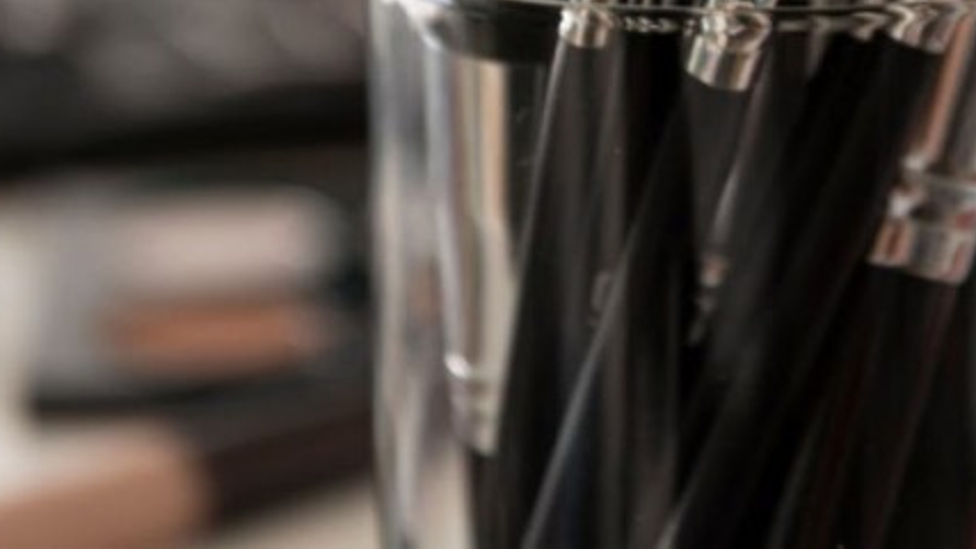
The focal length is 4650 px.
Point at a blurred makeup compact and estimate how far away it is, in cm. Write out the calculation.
Location: (195, 293)
Edges: (44, 323), (355, 261)
Span in pixels = √((355 − 44)² + (323 − 261)²) = 317 px
True span ≈ 5.5 cm
Depth = focal length × true span ÷ span in pixels = 4650 × 5.5 ÷ 317 = 80.7 cm
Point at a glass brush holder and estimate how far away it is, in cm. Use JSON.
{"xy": [737, 261], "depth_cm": 52.1}
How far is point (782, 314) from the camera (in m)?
0.521
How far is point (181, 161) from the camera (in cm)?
90.4
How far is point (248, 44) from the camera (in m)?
0.944
